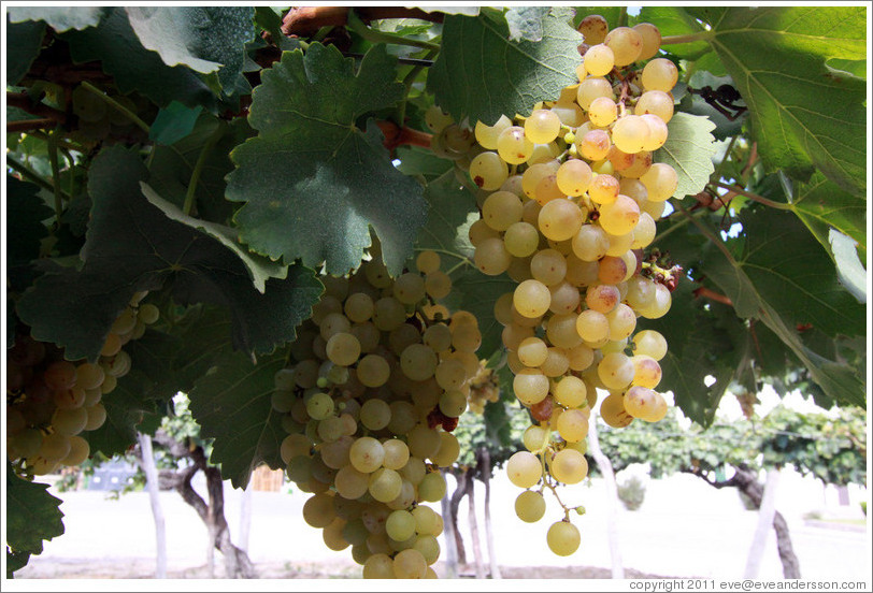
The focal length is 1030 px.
Query: Depth estimate for the grape leaf near column 149, row 264, please. (in millimeters)
Result: About 490 millimeters
Query: How far are the vine stem near column 384, row 35 and point column 806, row 139 from each other (millimeters)?
Result: About 216 millimeters
Query: Estimate depth: the vine stem near column 384, row 35. (in millimeters)
Result: About 492 millimeters
